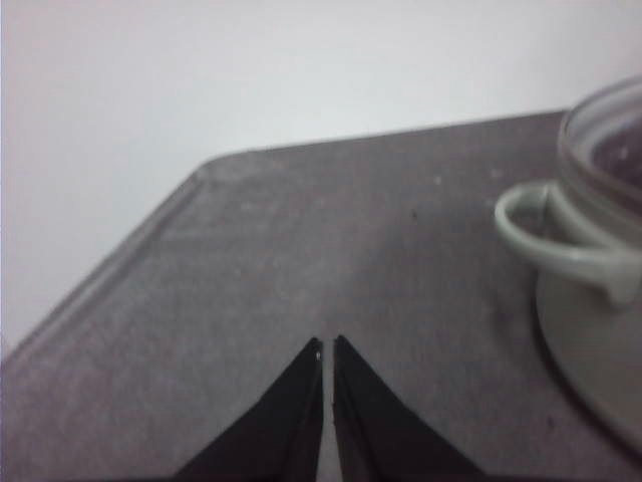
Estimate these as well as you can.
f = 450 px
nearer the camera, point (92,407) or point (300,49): Point (92,407).
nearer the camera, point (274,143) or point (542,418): Point (542,418).
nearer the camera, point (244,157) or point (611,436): Point (611,436).
